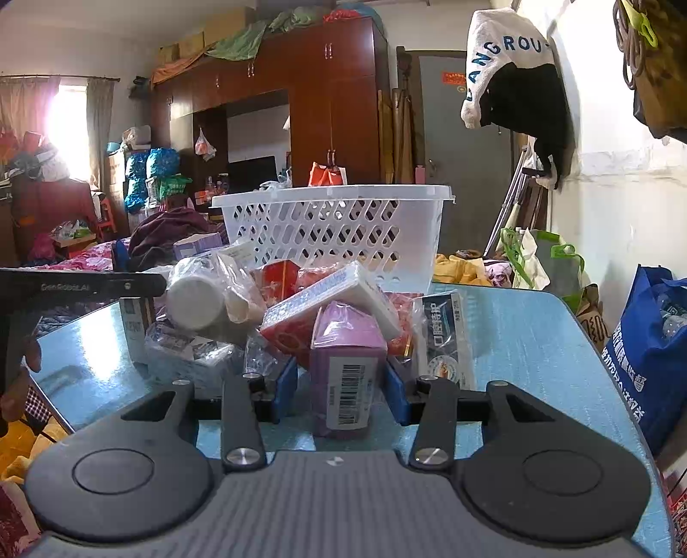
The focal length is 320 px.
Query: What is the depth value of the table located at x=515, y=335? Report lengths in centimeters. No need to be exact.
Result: 27
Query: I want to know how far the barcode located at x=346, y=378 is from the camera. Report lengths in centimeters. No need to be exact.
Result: 14
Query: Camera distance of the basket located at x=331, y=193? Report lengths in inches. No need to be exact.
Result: 12
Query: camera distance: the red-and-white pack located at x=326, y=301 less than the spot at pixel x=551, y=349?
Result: yes
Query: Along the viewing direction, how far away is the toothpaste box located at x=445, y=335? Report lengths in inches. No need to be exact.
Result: 7
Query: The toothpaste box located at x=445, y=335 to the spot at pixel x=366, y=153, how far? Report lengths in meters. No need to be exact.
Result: 2.48
